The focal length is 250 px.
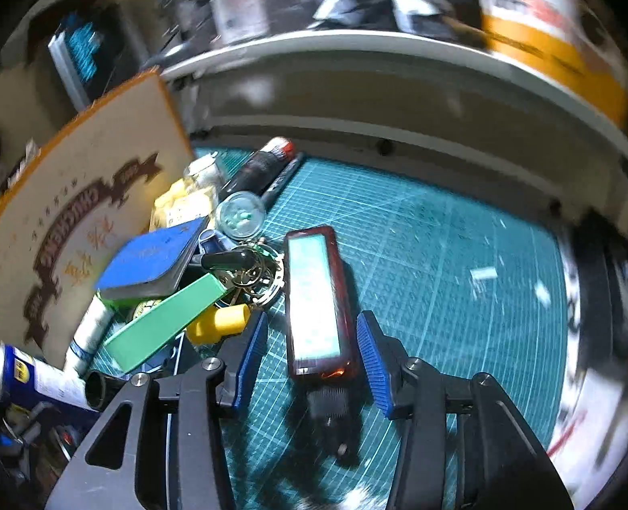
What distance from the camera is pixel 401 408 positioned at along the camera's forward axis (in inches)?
2.41

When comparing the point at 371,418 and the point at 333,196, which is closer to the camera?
the point at 371,418

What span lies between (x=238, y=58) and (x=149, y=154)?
0.13 meters

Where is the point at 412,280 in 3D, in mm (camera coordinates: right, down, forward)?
(72, 18, 170)

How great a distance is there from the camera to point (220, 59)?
0.18 metres

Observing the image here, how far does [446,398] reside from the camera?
0.201 feet

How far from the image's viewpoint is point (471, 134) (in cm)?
20.7

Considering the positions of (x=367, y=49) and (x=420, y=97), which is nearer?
(x=367, y=49)

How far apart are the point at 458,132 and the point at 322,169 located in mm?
161

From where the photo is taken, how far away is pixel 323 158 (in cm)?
26.9

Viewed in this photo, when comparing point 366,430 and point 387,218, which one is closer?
point 366,430

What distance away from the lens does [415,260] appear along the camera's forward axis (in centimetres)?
17.9

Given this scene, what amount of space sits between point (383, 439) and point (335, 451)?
0.143 feet

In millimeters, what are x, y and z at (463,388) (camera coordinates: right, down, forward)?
(51, 46, 65)

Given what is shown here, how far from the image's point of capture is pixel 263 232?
0.699 feet

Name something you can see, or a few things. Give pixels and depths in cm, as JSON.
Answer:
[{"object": "red-rimmed case", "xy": [318, 300], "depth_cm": 12.5}]

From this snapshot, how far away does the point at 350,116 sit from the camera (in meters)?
0.26

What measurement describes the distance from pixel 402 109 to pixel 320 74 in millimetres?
107
